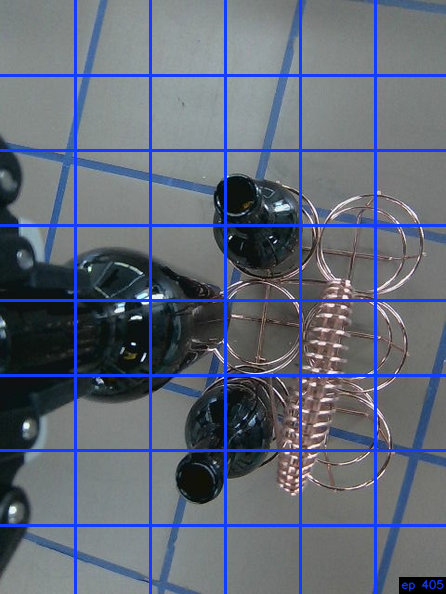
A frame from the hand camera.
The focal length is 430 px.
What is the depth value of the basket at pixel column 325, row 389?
171 millimetres
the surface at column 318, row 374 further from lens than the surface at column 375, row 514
no
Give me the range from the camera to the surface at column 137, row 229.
520 millimetres
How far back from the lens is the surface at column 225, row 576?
506 millimetres
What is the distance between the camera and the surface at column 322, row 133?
484 millimetres
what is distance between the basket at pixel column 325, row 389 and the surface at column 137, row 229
398 millimetres
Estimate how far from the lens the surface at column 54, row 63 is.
535 millimetres
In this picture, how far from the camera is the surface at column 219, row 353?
501 millimetres
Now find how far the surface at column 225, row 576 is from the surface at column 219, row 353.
266 millimetres
